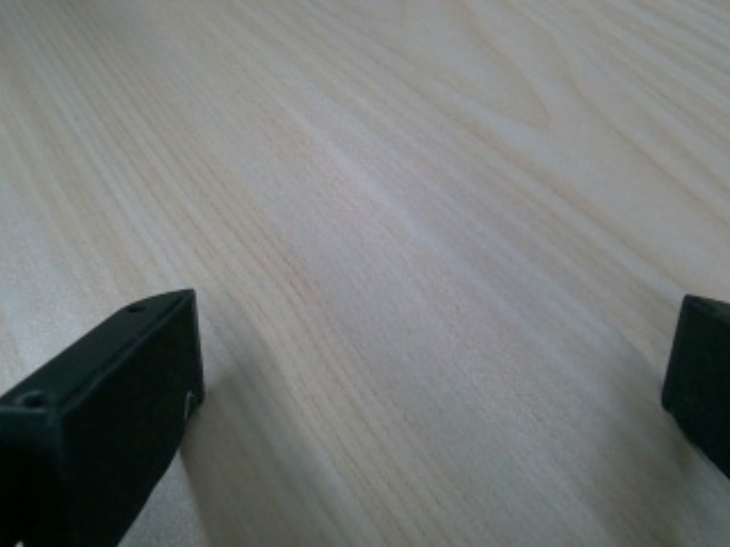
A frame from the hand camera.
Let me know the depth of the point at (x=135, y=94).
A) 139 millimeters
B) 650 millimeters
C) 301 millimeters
A

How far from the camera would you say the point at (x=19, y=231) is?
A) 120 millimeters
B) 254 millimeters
A

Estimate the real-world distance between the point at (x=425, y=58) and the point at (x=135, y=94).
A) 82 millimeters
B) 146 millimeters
A

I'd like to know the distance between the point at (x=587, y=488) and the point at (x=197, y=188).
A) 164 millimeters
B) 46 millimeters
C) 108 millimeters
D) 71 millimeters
C

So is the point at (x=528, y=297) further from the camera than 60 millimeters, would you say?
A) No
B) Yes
B

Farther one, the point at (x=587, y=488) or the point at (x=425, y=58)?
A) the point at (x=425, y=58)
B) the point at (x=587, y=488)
A

